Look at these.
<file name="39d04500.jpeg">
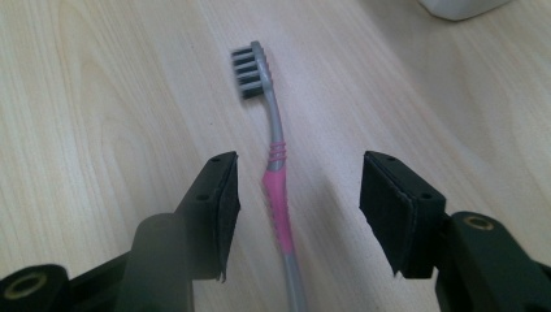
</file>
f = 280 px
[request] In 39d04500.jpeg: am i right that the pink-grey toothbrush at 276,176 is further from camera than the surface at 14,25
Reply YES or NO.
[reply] NO
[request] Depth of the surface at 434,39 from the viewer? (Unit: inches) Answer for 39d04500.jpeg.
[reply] 6.1in
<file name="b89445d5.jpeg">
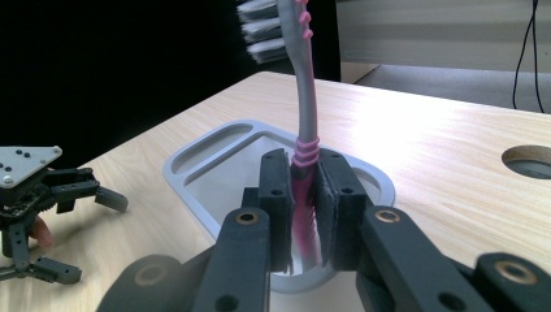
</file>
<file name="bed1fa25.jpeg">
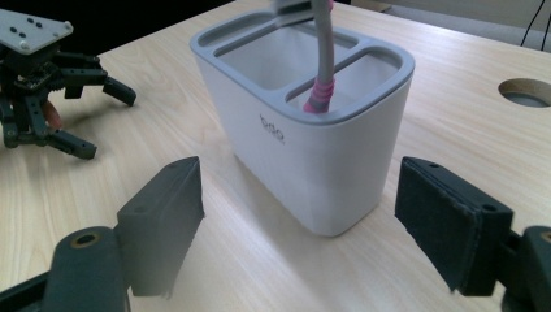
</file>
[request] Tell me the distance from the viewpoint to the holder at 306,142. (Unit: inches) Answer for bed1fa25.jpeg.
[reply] 5.2in
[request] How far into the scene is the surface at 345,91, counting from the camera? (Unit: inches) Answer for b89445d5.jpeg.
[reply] 18.8in
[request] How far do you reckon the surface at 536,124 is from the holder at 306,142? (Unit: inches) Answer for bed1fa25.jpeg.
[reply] 9.7in
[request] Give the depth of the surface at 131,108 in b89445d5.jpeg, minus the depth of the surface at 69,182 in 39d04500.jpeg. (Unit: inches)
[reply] 33.8in
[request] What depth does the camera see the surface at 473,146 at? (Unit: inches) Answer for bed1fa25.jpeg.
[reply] 9.5in
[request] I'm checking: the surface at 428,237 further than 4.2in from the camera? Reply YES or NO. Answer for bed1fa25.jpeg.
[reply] NO
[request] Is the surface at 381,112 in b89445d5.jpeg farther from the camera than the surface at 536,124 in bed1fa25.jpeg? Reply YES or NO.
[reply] YES
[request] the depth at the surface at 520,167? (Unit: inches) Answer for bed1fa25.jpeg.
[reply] 8.6in
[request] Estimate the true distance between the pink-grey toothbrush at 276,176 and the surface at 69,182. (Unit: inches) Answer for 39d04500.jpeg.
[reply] 4.1in
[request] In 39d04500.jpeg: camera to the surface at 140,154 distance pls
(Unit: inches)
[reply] 5.7in
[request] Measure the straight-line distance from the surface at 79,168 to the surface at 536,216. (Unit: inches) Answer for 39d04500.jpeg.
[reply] 8.9in
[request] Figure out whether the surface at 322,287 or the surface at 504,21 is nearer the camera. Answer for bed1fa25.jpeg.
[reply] the surface at 322,287
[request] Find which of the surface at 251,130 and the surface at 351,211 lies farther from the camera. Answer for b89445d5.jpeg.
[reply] the surface at 251,130
